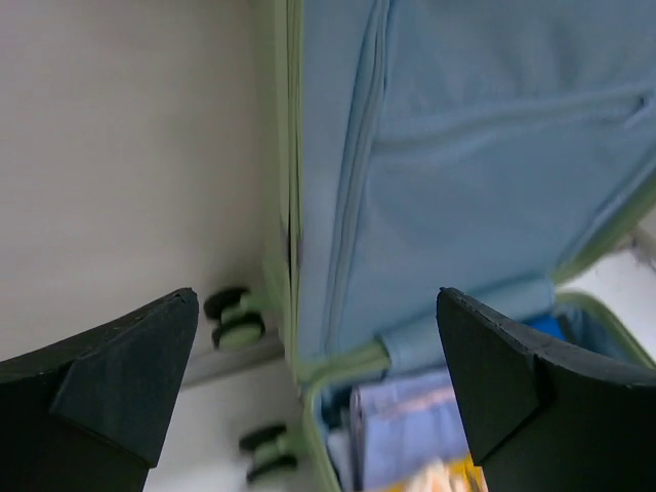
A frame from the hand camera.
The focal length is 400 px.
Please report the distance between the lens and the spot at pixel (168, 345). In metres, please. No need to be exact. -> 0.12 m
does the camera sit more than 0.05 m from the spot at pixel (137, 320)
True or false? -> True
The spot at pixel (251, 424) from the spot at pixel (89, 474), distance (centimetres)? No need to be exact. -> 42 cm
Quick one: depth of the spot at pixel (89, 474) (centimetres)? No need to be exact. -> 9 cm
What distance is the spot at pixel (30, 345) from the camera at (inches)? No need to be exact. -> 15 in
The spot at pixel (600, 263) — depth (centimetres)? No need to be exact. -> 74 cm
